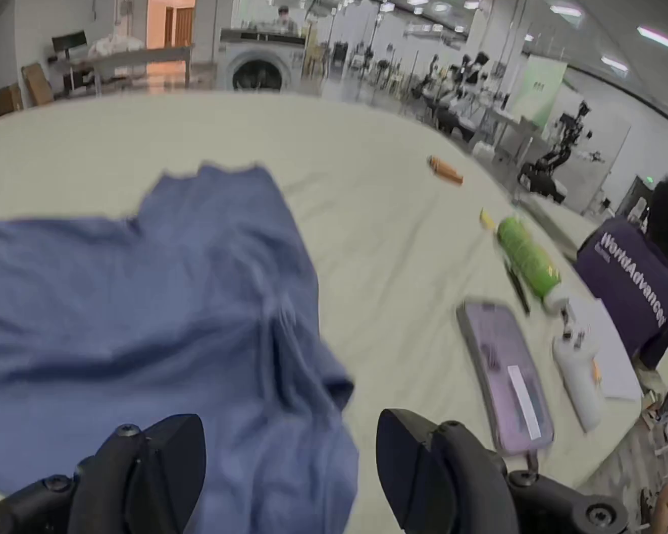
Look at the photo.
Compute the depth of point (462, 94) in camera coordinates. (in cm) 395.2 centimeters
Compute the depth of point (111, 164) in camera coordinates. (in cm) 36.4 centimeters
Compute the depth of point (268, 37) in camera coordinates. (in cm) 149.3 centimeters
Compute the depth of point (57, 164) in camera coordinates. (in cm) 34.1 centimeters
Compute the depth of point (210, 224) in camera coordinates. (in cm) 28.2 centimeters
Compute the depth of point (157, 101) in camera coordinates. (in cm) 68.8 centimeters
